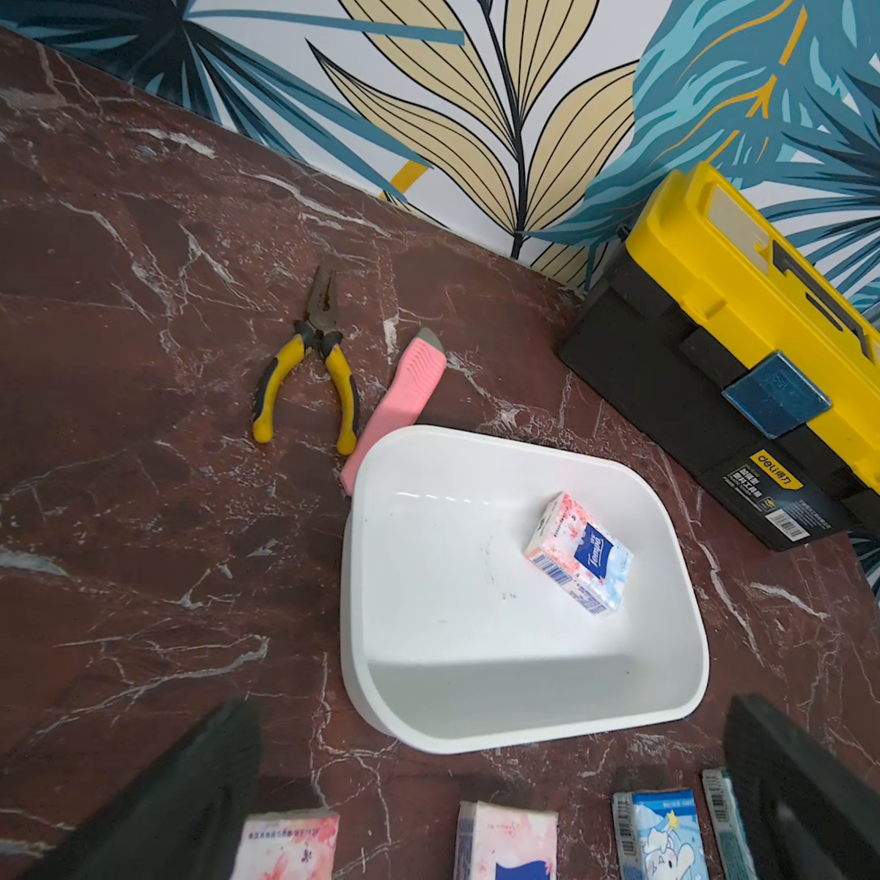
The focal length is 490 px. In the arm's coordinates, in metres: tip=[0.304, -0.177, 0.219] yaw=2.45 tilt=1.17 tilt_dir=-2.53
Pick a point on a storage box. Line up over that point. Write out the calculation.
Storage box: pixel (512, 735)
Where the gripper would land: (265, 776)
Offset right in the picture ≈ 0.097 m
Offset up in the picture ≈ 0.015 m
Picture right, in the arm's axes = (cos(yaw), sin(yaw)) = (cos(2.45), sin(2.45)) = (-0.770, 0.638)
Picture up, in the arm's axes = (-sin(yaw), cos(yaw)) = (-0.638, -0.770)
Move = offset right * picture right + offset up * picture up = 0.097 * (-0.770, 0.638) + 0.015 * (-0.638, -0.770) = (-0.084, 0.050) m
Target = tip + move = (0.304, -0.177) + (-0.084, 0.050) = (0.220, -0.127) m
Length of the move = sqrt((-0.084)^2 + 0.050^2) = 0.098 m
Lined up before moving (within 0.02 m)? 0.098 >= 0.02, so no
